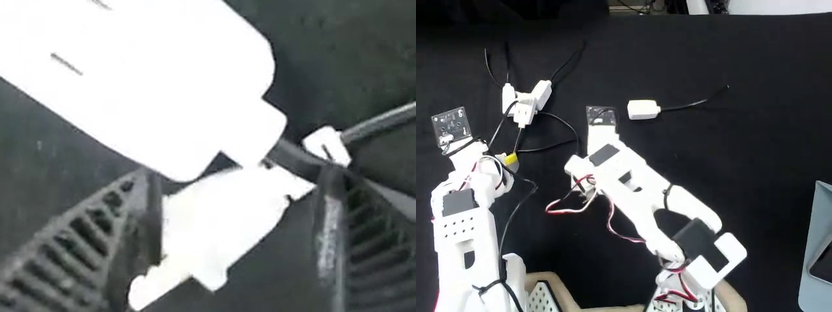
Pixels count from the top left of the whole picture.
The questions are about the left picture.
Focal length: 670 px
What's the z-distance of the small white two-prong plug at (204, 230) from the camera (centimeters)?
12.9 centimeters

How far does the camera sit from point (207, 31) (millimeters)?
111 millimeters

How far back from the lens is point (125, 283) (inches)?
4.4 inches

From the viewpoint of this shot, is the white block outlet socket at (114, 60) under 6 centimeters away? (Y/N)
N

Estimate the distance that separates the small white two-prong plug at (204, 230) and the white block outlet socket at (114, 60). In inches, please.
1.5 inches

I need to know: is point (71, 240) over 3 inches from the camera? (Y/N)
Y

